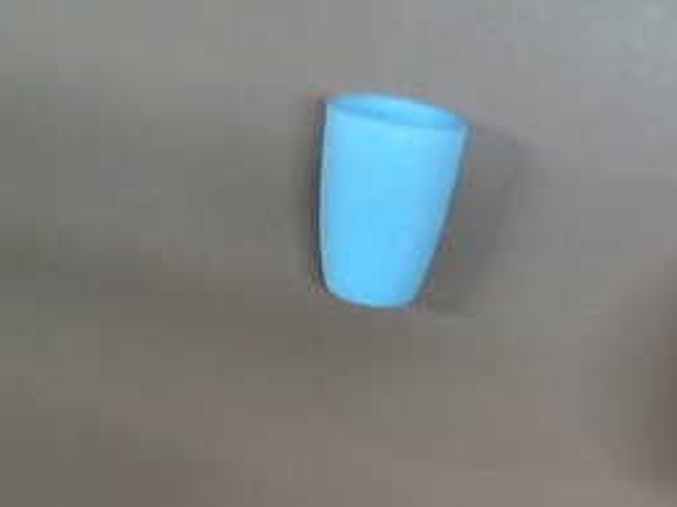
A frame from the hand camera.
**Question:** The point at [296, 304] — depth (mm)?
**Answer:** 630 mm

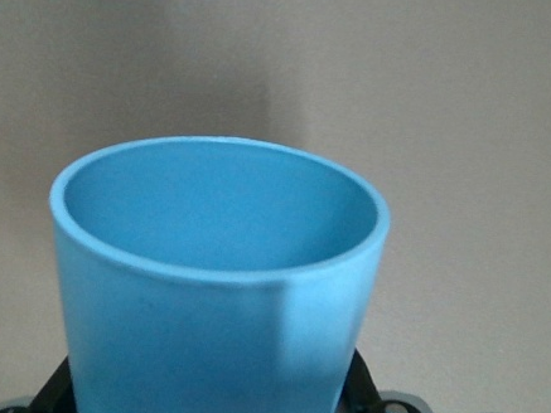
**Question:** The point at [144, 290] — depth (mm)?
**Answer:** 88 mm

